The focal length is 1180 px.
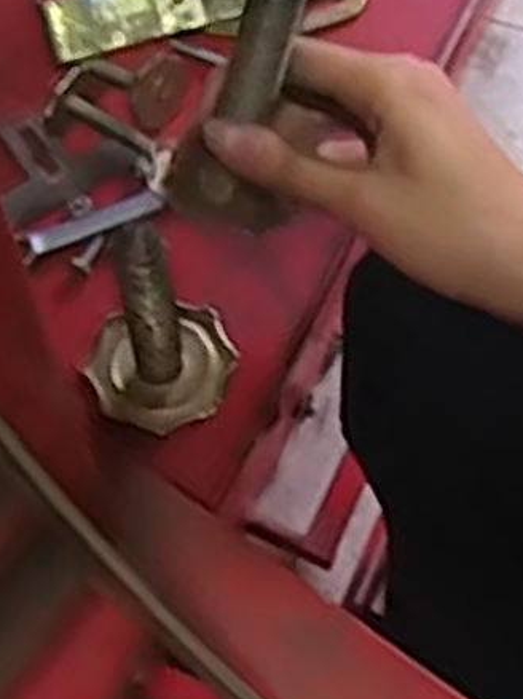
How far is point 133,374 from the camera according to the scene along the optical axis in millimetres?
461

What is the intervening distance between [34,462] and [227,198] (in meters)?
0.150

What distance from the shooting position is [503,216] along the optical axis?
378 millimetres

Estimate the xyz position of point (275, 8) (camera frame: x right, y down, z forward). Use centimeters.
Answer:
(0.5, -10.9, 36.7)

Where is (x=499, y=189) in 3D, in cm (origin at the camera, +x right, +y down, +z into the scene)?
(7.7, -5.2, 38.0)

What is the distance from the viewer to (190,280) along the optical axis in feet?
1.584

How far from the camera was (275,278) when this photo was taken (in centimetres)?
48.1

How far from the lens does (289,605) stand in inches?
15.25

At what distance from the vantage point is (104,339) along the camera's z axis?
1.525ft

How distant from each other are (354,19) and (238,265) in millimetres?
148

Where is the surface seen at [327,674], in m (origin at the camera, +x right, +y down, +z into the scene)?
(0.020, 0.098, 0.380)

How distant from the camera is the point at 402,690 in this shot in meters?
0.379

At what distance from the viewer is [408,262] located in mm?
387

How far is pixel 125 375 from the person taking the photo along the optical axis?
1.513 feet
